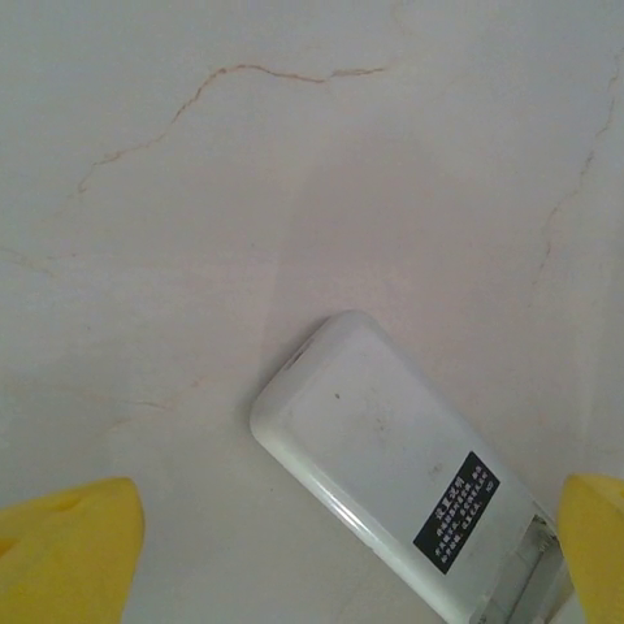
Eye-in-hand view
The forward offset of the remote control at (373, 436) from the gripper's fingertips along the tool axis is 5.7 centimeters.
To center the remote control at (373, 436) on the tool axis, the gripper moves 0.8 centimeters right and 3.1 centimeters down.
